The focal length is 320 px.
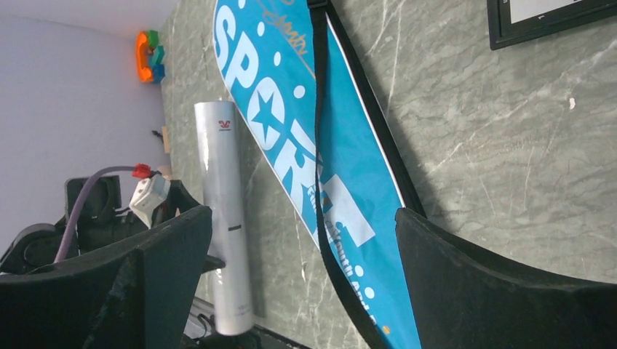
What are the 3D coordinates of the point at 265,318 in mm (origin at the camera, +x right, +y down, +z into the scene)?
(-88, 261, 563)

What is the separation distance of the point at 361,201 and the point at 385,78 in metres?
0.13

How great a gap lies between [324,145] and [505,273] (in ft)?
1.01

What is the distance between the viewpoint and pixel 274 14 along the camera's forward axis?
1.354 feet

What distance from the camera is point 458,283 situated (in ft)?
0.28

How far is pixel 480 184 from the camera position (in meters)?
0.28

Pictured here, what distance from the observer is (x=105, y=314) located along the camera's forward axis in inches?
2.92

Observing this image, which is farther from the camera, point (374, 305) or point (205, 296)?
point (205, 296)

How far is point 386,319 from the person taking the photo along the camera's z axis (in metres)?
0.31

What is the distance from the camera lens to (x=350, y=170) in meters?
0.35

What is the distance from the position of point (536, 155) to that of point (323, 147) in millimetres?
208

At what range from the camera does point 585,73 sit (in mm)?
219

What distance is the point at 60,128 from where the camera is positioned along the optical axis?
0.73 m

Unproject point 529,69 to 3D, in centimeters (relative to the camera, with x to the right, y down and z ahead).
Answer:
(16.7, -8.0, 24.3)

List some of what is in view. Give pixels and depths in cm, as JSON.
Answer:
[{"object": "tube", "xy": [222, 218], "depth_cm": 50.7}, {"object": "bag", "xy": [291, 109], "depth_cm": 40.0}]

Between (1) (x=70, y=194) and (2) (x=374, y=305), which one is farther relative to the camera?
(1) (x=70, y=194)

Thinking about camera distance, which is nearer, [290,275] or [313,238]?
[313,238]

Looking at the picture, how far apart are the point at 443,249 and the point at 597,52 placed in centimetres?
22.4
